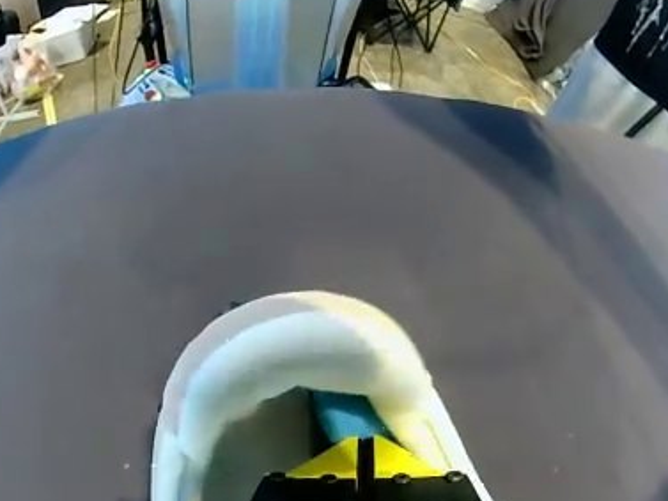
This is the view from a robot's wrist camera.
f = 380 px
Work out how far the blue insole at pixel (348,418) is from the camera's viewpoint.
120mm.
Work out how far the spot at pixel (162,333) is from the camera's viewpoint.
169mm.
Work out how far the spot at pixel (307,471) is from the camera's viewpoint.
83mm.
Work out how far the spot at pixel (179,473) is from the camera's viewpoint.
103mm.
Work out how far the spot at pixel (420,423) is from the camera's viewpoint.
110mm.
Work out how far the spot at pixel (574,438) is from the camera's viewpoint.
166mm.
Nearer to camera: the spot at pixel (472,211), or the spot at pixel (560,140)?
The spot at pixel (472,211) is closer to the camera.
